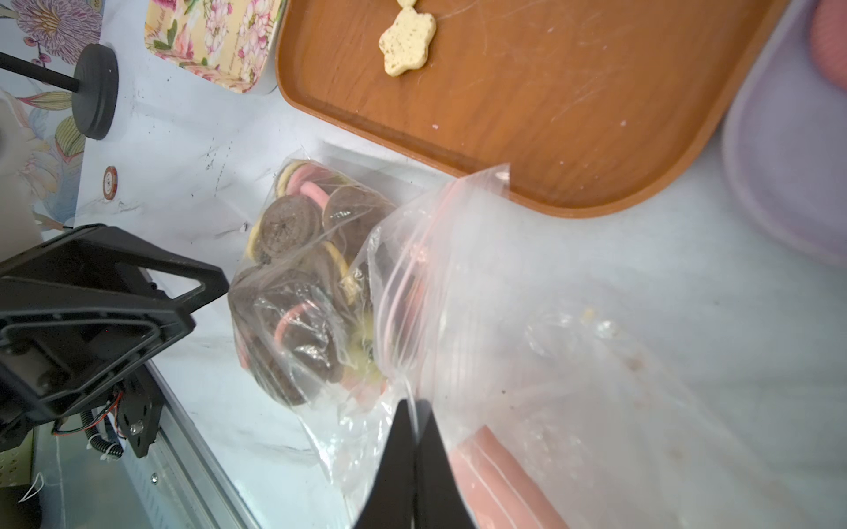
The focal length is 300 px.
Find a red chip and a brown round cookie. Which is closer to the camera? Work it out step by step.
Red chip: at (110, 177), depth ≈ 37.1 cm
Brown round cookie: at (289, 226), depth ≈ 14.0 cm
Comparison: 14.0 < 37.1
Answer: brown round cookie
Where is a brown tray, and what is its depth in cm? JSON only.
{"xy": [586, 91], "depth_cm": 11.3}
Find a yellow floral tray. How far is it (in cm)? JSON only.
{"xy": [213, 37], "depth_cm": 25.1}
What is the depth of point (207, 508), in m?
0.248
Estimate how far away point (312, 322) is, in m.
0.125
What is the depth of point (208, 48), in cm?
25.5
